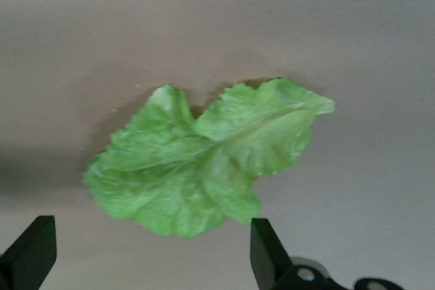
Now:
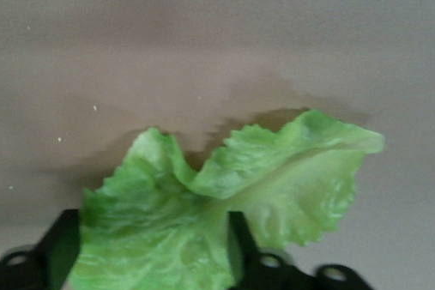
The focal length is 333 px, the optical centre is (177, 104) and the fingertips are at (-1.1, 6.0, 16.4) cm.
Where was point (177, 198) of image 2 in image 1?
[182, 139]
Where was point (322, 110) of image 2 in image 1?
[289, 79]
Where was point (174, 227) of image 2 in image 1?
[178, 163]
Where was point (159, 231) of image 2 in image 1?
[167, 164]
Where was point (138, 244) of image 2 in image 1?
[150, 173]
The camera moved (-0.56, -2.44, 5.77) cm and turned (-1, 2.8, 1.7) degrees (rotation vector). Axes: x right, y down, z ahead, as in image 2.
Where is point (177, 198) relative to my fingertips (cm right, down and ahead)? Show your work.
In image 1: (182, 139)
Lens distortion: small
With the camera's turn undone = (182, 139) rotated by (1, -2.8, -1.7) degrees = (167, 133)
Disparity in y = 133 - 198 = -65 px
Pixels from centre = 133 - 104 = 29 px
Depth = (focal length * move down - pixels from centre * move ahead) / disparity = (333 * (-2.44) - 29 * 5.77) / (-65) = (-812.52 - 167.33) / (-65) = -979.85 / (-65) = 15.1 cm
Right of the camera = (x - centre x) * depth / focal length = (177 - 177) * 15.1 / 333 = 0.0 cm
Down from the camera = (y - centre y) * depth / focal length = (198 - 104) * 15.1 / 333 = 4.3 cm
Offset = (right, down, depth) - fingertips = (0.0, 4.3, 15.1) - (-1.1, 6.0, 16.4) = (1.1, -1.7, -1.3) cm
If I closed now, would that point be between the fingertips? no
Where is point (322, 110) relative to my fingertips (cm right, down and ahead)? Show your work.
In image 1: (289, 79)
Lens distortion: small
With the camera's turn undone = (289, 79) rotated by (1, -2.8, -1.7) degrees = (270, 71)
Disparity in x = 270 - 322 = -52 px
Pixels from centre = 270 - 177 = 93 px
Depth = (focal length * move right - pixels from centre * move ahead) / disparity = (333 * (-0.56) - 93 * 5.77) / (-52) = (-186.48 - 536.61) / (-52) = -723.09 / (-52) = 13.9 cm
Right of the camera = (x - centre x) * depth / focal length = (322 - 177) * 13.9 / 333 = 6.1 cm
Down from the camera = (y - centre y) * depth / focal length = (110 - 104) * 13.9 / 333 = 0.3 cm
Offset = (right, down, depth) - fingertips = (6.1, 0.3, 13.9) - (-1.1, 6.0, 16.4) = (7.2, -5.7, -2.5) cm
If I closed now, would that point be between the fingertips? no
